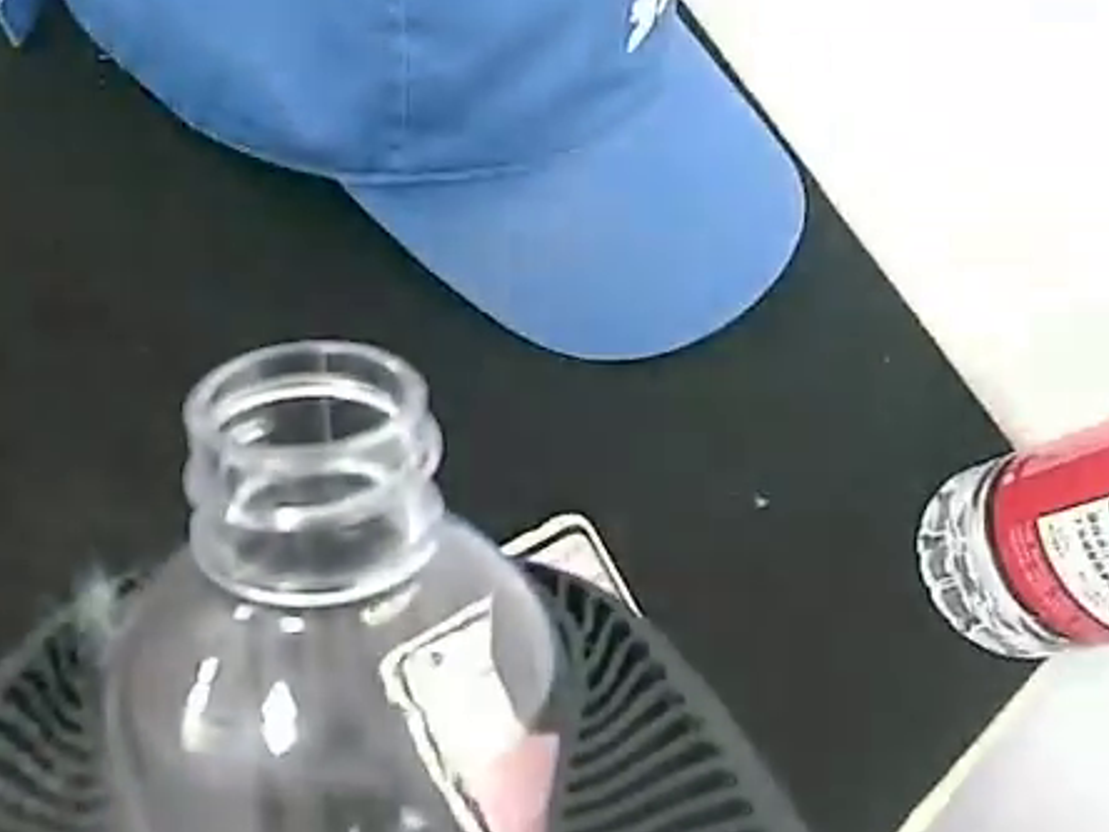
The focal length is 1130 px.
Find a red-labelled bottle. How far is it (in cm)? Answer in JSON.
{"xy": [1080, 520], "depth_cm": 29.4}
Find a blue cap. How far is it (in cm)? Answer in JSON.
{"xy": [383, 31], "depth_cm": 27.4}
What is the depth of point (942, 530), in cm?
34.6
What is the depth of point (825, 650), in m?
0.333
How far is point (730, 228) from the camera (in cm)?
34.4
